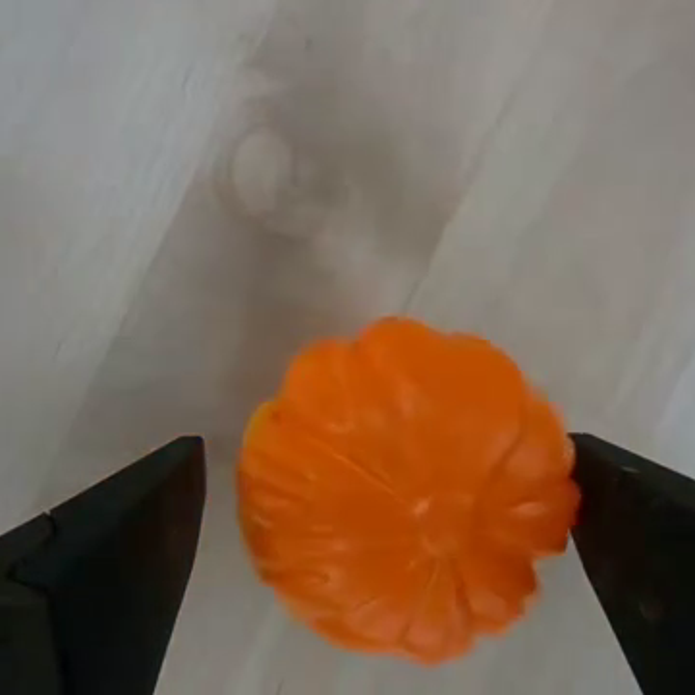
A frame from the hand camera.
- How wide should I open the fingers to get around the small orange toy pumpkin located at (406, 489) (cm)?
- approximately 4.7 centimetres
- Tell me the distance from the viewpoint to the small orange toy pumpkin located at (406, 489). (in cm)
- approximately 8.8 centimetres
